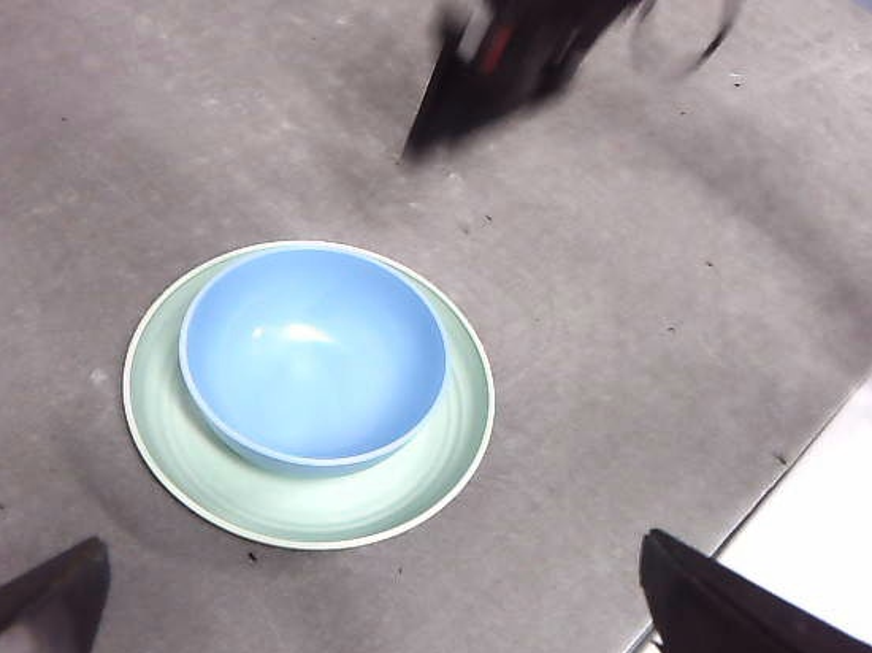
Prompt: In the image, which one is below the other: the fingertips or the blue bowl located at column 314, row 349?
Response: The fingertips appear below the blue bowl located at column 314, row 349 in the image.

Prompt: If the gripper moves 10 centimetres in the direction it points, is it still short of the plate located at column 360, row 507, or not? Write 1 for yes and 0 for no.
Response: 1

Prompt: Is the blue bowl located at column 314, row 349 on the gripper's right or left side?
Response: left

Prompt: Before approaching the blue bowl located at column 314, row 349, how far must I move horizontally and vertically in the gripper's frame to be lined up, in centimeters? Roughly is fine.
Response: To line the gripper up with the blue bowl located at column 314, row 349 in its own frame, it should move 4 centimetres left and 6 centimetres down.

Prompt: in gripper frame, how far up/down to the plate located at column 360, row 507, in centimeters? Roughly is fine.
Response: The up/down move of the end effector in its own frame that lines it up with the plate located at column 360, row 507 is 12 centimetres down.

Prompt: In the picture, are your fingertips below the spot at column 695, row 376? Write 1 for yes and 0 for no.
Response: 1.

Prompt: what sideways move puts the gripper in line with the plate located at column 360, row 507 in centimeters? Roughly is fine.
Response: Roughly 1 centimetre left for the plate located at column 360, row 507.

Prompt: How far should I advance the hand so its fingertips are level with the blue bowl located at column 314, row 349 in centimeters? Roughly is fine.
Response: Approx. 29 centimetres.

